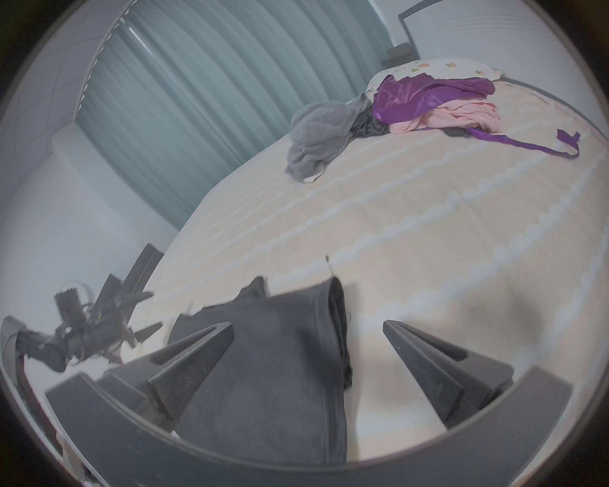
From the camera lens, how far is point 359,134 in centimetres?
34.6

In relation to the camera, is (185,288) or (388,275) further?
(185,288)

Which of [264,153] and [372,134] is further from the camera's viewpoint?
[264,153]

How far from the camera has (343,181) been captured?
26.7 centimetres

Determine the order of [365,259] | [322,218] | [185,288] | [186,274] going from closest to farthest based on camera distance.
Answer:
1. [365,259]
2. [322,218]
3. [185,288]
4. [186,274]

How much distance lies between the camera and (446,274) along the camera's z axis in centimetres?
10.8

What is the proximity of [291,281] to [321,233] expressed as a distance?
7.3 centimetres

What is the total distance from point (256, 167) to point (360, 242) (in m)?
0.776

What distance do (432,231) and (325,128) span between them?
12.58 inches

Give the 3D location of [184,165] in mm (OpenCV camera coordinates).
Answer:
(-1298, -857, 1439)

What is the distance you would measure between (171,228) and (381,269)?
9.440 feet

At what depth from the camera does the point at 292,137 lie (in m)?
0.337

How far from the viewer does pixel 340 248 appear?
0.608 ft

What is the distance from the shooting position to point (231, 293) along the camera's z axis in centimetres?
24.3

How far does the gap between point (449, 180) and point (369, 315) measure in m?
0.186

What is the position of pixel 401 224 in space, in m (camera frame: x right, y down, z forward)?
(0.103, -0.020, 0.159)

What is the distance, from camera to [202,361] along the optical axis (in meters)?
0.058

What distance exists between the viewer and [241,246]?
1.035 feet

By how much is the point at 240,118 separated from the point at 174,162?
3.025ft

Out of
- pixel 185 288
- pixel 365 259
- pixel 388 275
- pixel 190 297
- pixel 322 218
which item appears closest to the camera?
pixel 388 275

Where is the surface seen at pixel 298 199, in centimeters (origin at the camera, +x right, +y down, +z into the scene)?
(-1.0, -8.3, 30.4)

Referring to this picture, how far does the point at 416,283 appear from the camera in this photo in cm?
11.9

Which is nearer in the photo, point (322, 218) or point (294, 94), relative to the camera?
point (322, 218)
